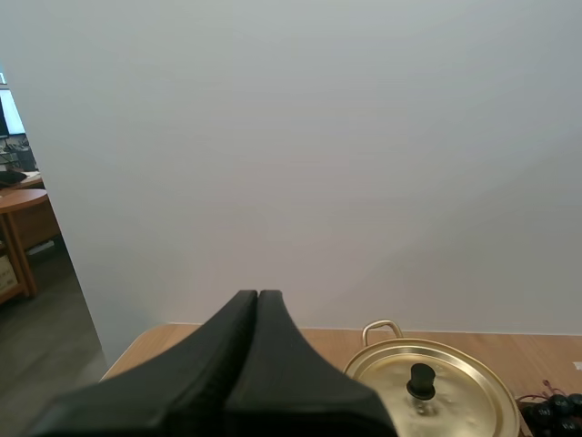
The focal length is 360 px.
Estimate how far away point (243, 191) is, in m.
0.522
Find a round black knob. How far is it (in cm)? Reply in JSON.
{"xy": [421, 384], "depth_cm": 34.6}
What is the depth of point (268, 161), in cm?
50.0
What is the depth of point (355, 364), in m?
0.407
